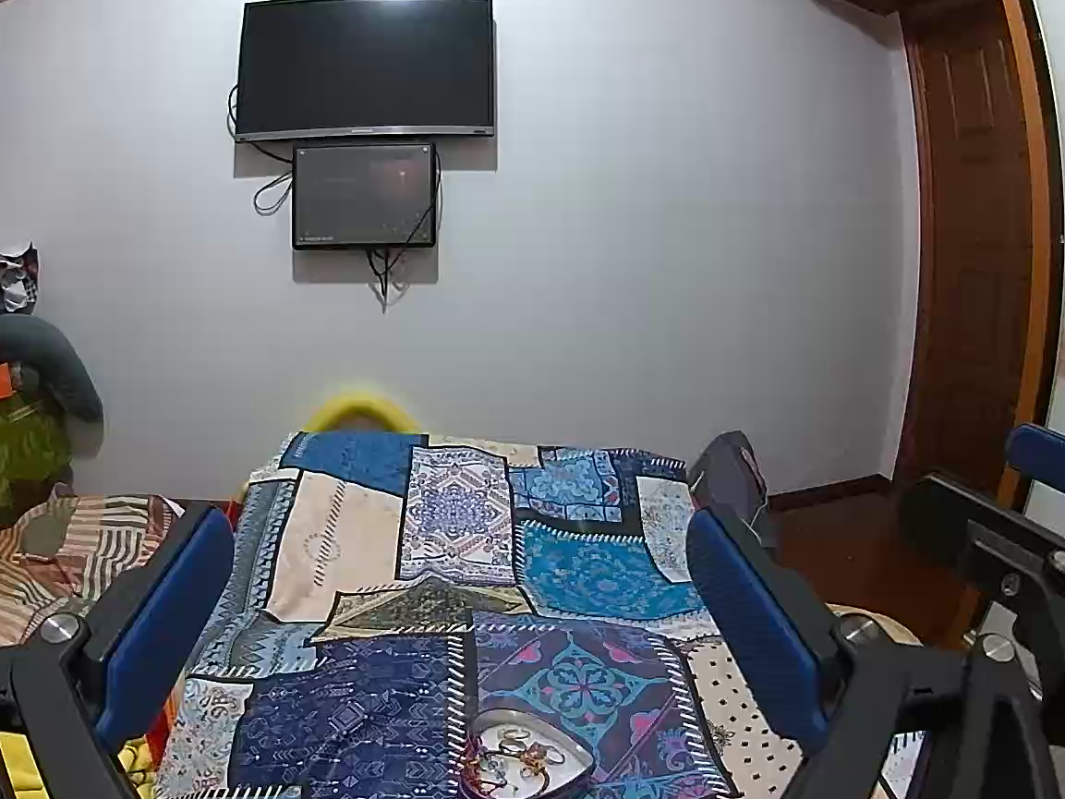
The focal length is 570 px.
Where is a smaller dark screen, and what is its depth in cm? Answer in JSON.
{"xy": [364, 197], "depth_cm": 149.5}
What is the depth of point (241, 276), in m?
1.574
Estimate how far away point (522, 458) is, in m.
1.020
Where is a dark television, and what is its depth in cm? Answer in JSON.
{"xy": [364, 66], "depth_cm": 143.0}
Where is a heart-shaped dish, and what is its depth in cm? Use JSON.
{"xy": [526, 768], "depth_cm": 33.1}
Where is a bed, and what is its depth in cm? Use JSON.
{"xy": [367, 569], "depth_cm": 73.7}
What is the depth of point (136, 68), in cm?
142.4
